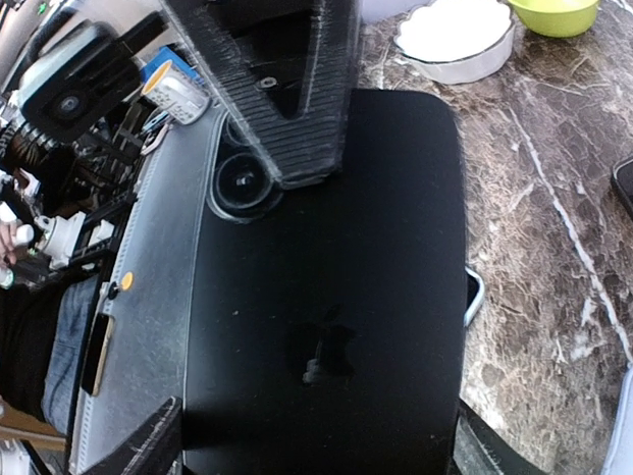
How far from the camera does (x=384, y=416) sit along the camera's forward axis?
0.236 feet

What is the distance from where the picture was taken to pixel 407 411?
72 millimetres

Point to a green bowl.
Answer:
(558, 8)

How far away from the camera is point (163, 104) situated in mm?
605

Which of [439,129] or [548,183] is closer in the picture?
[439,129]

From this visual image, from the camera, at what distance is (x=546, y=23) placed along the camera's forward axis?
25.5cm

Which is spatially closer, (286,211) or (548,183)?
(286,211)

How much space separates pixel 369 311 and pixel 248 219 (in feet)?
0.119

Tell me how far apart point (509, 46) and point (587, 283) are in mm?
247

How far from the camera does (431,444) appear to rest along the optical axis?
0.069 metres

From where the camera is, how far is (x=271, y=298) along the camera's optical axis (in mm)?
80

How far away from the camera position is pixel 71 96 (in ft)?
0.343

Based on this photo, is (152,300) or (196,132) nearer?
(152,300)

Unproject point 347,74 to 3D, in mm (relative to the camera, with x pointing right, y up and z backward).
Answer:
(8, 41, -82)

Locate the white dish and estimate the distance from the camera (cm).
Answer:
[456, 35], 32.0 cm

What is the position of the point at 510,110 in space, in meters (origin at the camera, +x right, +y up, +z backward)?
(0.185, 0.121, -0.284)

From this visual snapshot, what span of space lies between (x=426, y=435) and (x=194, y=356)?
0.059 m

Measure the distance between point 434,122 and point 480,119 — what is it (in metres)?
0.261

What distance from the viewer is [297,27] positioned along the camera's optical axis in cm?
11.3
